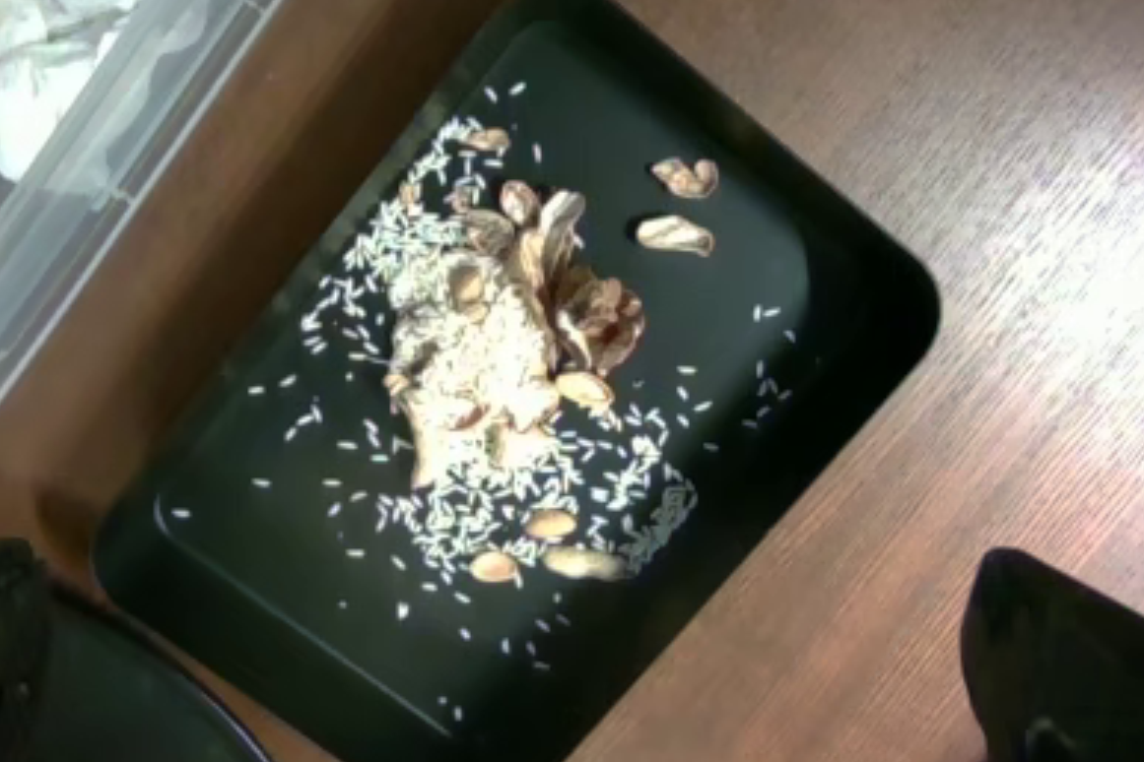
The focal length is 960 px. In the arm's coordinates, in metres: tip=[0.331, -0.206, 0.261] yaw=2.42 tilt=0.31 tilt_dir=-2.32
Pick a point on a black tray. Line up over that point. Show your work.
Black tray: pixel (223, 565)
Going straight down, the gripper lands at: (497, 252)
Offset right in the picture ≈ -0.107 m
Offset up in the picture ≈ -0.126 m
Picture right, in the arm's axes = (cos(yaw), sin(yaw)) = (cos(2.42), sin(2.42)) = (-0.751, 0.661)
Picture up, in the arm's axes = (-sin(yaw), cos(yaw)) = (-0.661, -0.751)
Move = offset right × picture right + offset up × picture up = -0.107 × (-0.751, 0.661) + (-0.126) × (-0.661, -0.751) = (0.164, 0.024) m
Goal = tip + move = (0.331, -0.206) + (0.164, 0.024) = (0.495, -0.182) m
Length of the move = √(0.164² + 0.024²) = 0.166 m
Already lined up (within 0.02 m)? 0.166 ≥ 0.02, so no
